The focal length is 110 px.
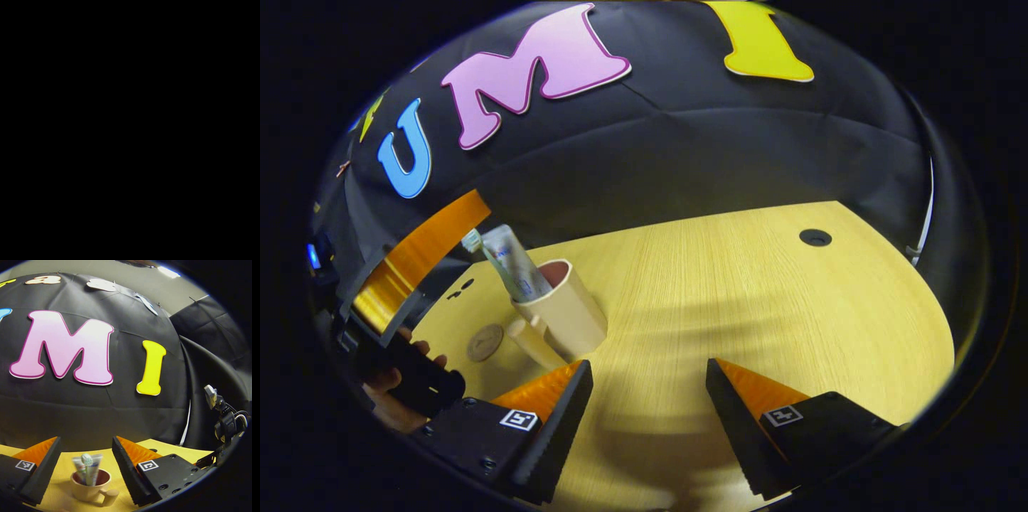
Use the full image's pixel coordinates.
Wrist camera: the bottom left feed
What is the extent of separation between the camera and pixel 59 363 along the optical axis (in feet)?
0.970

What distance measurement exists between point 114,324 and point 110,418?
46.4 cm

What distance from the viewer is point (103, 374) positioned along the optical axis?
1.284 ft

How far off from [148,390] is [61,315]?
0.529 m

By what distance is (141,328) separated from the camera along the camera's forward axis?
1.826ft

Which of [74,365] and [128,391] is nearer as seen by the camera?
[74,365]

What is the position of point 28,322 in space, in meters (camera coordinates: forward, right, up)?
(0.223, -0.310, 0.272)

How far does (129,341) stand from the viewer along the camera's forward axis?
0.495 meters

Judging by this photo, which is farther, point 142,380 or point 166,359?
point 166,359

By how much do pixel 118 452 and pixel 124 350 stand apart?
444 millimetres

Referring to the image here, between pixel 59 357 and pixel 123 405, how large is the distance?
316 mm

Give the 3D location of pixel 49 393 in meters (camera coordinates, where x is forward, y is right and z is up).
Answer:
(0.281, -0.229, -0.026)

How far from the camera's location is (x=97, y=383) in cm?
37.9

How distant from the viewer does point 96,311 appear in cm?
40.3

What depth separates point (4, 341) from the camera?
169 millimetres

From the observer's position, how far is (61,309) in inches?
11.92

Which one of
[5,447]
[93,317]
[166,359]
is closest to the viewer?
[5,447]

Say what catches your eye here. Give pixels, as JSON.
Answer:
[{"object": "beige cup", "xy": [90, 484]}, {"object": "toothpaste tube", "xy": [95, 466]}]
